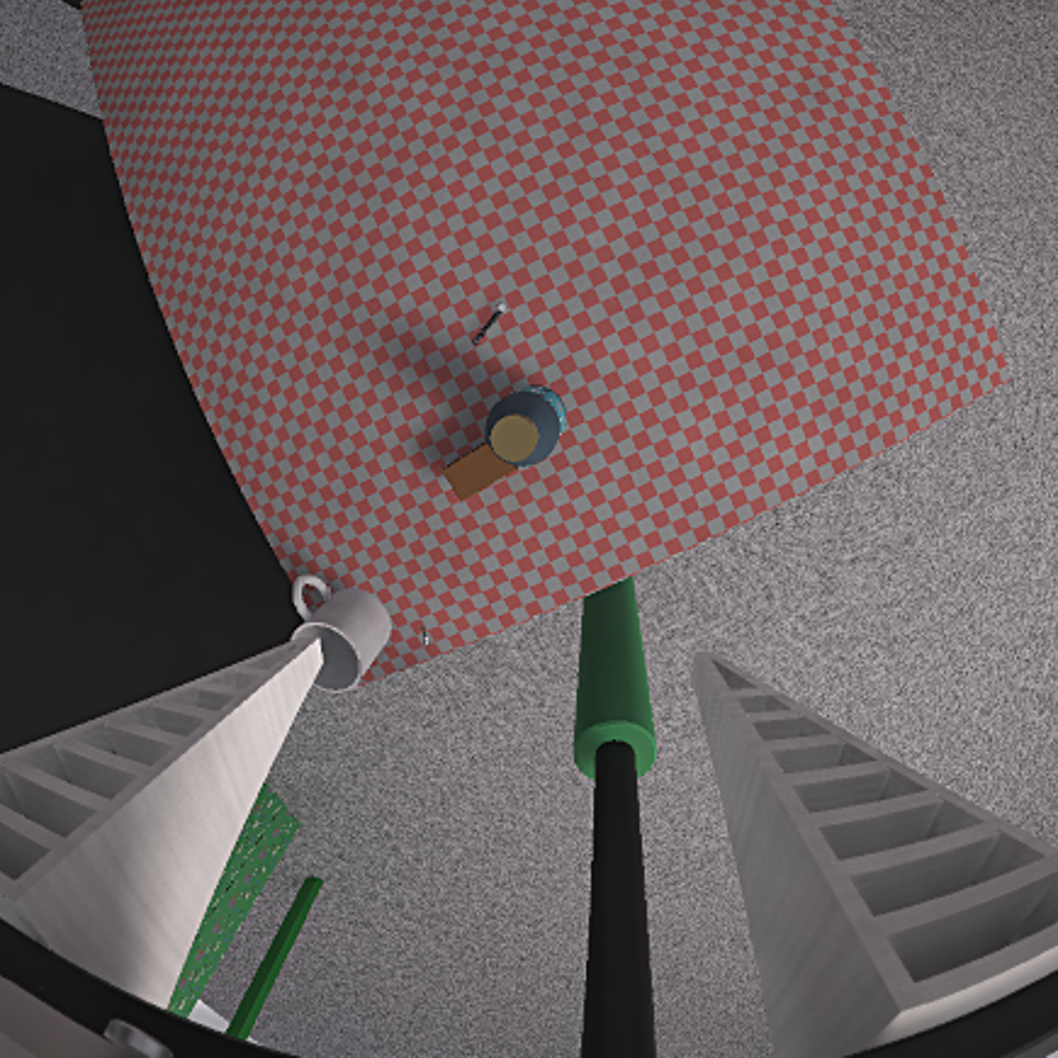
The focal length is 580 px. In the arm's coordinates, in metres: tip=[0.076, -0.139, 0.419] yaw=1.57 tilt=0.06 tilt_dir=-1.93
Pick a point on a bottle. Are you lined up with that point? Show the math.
Bottle: pixel (521, 429)
Spot straight below the gripper: (578, 411)
Gap right in the image ~ -0.032 m
Gap up in the image ~ 0.002 m
Image right, in the arm's axes = (cos(yaw), sin(yaw)) = (cos(1.57), sin(1.57)) = (0.001, 1.000)
Image up, in the arm's axes = (-sin(yaw), cos(yaw)) = (-1.000, 0.001)
Move = gap right * image right + gap up * image up = -0.032 * (0.001, 1.000) + 0.002 * (-1.000, 0.001) = (-0.002, -0.032) m
Goal = tip + move = (0.076, -0.139) + (-0.002, -0.032) = (0.074, -0.171) m
Length of the move = sqrt((-0.002)**2 + (-0.032)**2) = 0.032 m
Lined up (within 0.02 m)? 0.032 >= 0.02, so no
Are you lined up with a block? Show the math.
Block: pixel (475, 470)
Spot straight below the gripper: (578, 411)
Gap right in the image ~ -0.084 m
Gap up in the image ~ -0.047 m
Image right, in the arm's axes = (cos(yaw), sin(yaw)) = (cos(1.57), sin(1.57)) = (0.001, 1.000)
Image up, in the arm's axes = (-sin(yaw), cos(yaw)) = (-1.000, 0.001)
Move = gap right * image right + gap up * image up = -0.084 * (0.001, 1.000) + (-0.047) * (-1.000, 0.001) = (0.047, -0.084) m
Goal = tip + move = (0.076, -0.139) + (0.047, -0.084) = (0.123, -0.223) m
Length of the move = sqrt(0.047**2 + (-0.084)**2) = 0.096 m
Lined up (within 0.02 m)? 0.096 >= 0.02, so no
